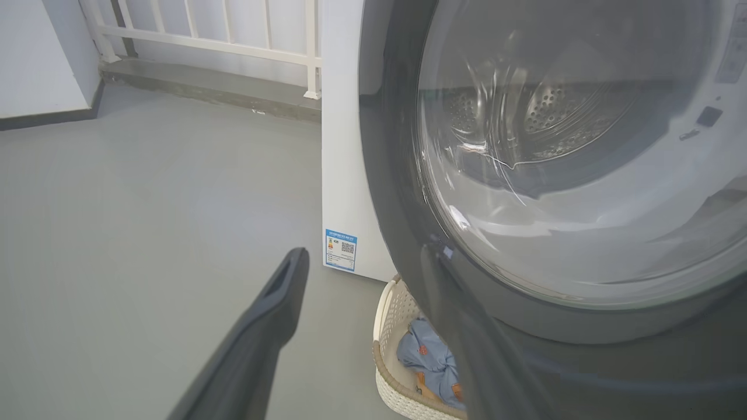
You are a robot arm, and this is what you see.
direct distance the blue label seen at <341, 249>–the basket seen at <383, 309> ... 0.198 meters
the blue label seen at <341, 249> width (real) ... 0.069 meters
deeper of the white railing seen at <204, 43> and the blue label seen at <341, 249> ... The white railing
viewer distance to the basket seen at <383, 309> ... 0.432 meters
